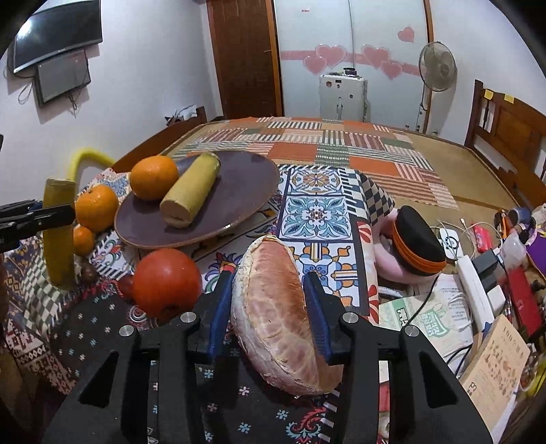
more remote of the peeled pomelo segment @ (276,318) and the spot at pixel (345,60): spot at pixel (345,60)
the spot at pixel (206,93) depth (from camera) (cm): 226.1
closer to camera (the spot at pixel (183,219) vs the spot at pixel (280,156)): spot at pixel (183,219)
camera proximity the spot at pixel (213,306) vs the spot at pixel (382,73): spot at pixel (213,306)
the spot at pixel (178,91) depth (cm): 173.7
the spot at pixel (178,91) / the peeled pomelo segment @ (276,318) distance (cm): 238.5
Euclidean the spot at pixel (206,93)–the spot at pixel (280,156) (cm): 227.0
